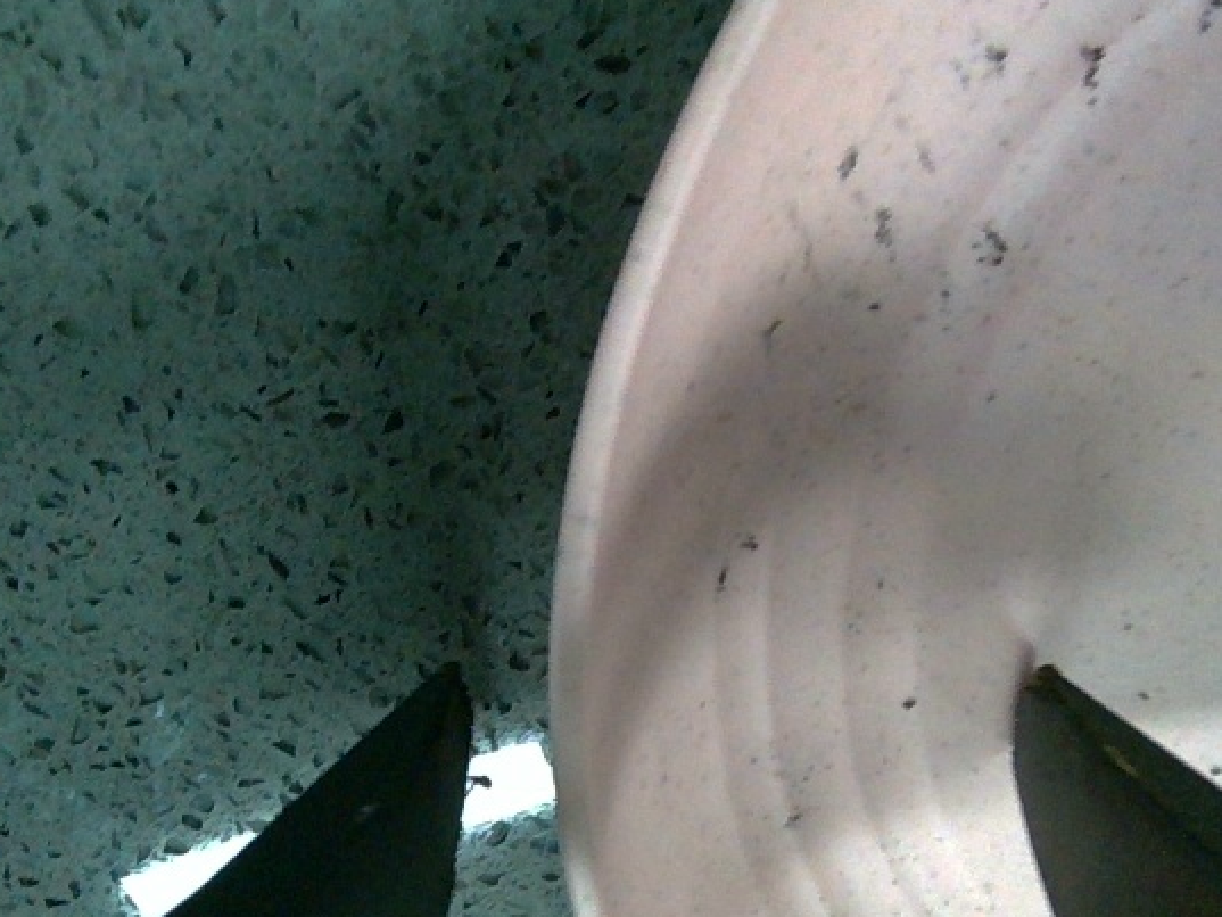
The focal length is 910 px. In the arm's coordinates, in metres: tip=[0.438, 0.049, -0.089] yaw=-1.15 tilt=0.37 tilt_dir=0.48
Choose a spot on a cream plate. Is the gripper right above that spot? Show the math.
Cream plate: pixel (988, 374)
Where the gripper would land: (736, 697)
Offset right in the picture ≈ 0.025 m
Offset up in the picture ≈ 0.036 m
Picture right, in the arm's axes = (cos(yaw), sin(yaw)) = (cos(-1.15), sin(-1.15)) = (0.408, -0.913)
Picture up, in the arm's axes = (-sin(yaw), cos(yaw)) = (0.913, 0.408)
Move = offset right × picture right + offset up × picture up = 0.025 × (0.408, -0.913) + 0.036 × (0.913, 0.408) = (0.043, -0.008) m
Target = tip + move = (0.438, 0.049) + (0.043, -0.008) = (0.481, 0.041) m
Length of the move = √(0.043² + (-0.008)²) = 0.044 m
Lined up (within 0.02 m)? 0.044 ≥ 0.02, so no
